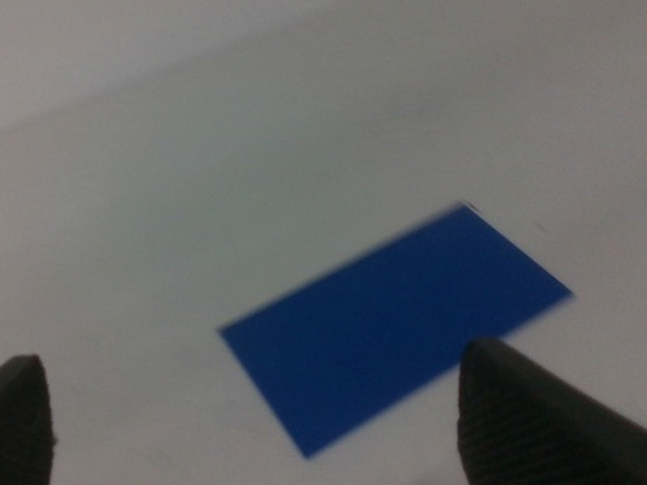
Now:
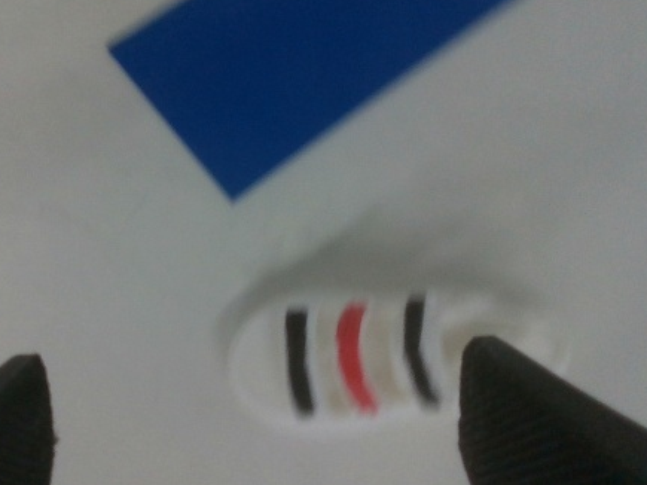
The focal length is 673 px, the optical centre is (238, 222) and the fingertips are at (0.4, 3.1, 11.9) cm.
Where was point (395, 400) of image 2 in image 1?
out of view
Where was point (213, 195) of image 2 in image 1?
[290, 452]
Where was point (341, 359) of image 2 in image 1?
out of view
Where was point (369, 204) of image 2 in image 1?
[423, 471]
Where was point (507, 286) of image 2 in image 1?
out of view
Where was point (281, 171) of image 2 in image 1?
[349, 438]
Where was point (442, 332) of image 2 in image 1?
out of view
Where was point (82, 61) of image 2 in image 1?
[199, 339]
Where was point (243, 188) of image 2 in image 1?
[316, 448]
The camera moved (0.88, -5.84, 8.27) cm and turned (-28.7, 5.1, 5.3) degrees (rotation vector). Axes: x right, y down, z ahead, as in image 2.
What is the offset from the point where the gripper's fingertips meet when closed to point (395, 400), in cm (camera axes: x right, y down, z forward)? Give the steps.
In image 1: out of view, so can't triangulate
Depth by eye ~ 27.9 cm
Right of the camera = (x - centre x) * depth / focal length = (395 - 238) * 27.9 / 673 = 6.5 cm
Down from the camera = (y - centre y) * depth / focal length = (400 - 222) * 27.9 / 673 = 7.4 cm
Offset = (right, down, depth) - fingertips = (6.5, 7.4, 27.9) - (0.4, 3.1, 11.9) = (6.1, 4.3, 16.0) cm
If I closed now, would that point be between the fingertips? no
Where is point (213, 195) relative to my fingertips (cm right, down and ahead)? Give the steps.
In image 1: (290, 452)
Lens distortion: small
Without the rotation = (290, 452) rotated by (28.7, -5.1, -5.3) degrees = (233, 103)
Parallax in y = 103 - 195 = -92 px
Pixels from centre = 103 - 222 = -119 px
Depth = (focal length * move down - pixels from centre * move ahead) / parallax = (673 * (-5.84) - (-119) * 8.27) / (-92) = (-3930.32 - (-984.13)) / (-92) = -2946.19 / (-92) = 32.0 cm
Right of the camera = (x - centre x) * depth / focal length = (213 - 238) * 32.0 / 673 = -1.2 cm
Down from the camera = (y - centre y) * depth / focal length = (195 - 222) * 32.0 / 673 = -1.3 cm
Offset = (right, down, depth) - fingertips = (-1.2, -1.3, 32.0) - (0.4, 3.1, 11.9) = (-1.6, -4.4, 20.1) cm
If I closed now, would that point be between the fingertips? no
